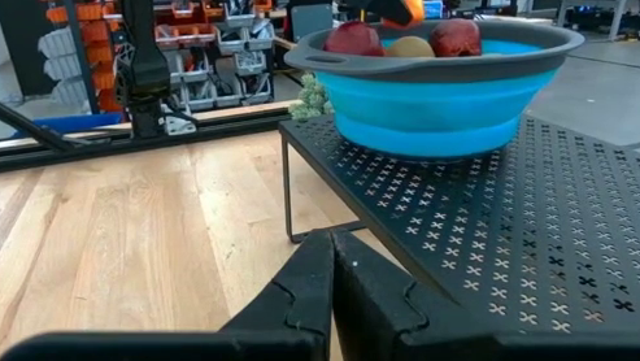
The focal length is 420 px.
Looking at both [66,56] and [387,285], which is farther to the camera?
[66,56]

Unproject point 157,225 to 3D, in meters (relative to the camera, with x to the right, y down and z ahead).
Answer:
(-0.199, 0.055, 0.498)

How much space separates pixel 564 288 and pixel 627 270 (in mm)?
35

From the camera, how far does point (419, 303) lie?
6.9 centimetres

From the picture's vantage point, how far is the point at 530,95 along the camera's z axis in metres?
0.286

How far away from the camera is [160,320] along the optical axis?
0.359 meters

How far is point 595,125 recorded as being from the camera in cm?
313.3

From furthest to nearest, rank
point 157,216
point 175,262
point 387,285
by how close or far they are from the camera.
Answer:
point 157,216, point 175,262, point 387,285

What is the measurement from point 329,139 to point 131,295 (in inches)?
9.36

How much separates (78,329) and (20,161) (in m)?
0.450

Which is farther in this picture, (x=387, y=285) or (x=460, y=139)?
(x=460, y=139)

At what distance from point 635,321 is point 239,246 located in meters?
0.354

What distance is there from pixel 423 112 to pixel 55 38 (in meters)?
2.761

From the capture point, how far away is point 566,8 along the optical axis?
5505mm

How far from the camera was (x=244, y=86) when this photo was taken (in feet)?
7.789

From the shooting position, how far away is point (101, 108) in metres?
2.524

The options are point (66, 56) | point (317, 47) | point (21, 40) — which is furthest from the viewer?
point (21, 40)

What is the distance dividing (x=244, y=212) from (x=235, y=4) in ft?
6.467

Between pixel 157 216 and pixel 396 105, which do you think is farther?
pixel 157 216

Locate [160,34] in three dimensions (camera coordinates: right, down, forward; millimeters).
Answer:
(-848, -774, 2144)

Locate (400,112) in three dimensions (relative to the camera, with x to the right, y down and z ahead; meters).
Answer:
(0.051, -0.044, 0.277)

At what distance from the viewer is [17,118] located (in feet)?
2.065

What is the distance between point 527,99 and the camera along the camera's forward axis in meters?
0.289
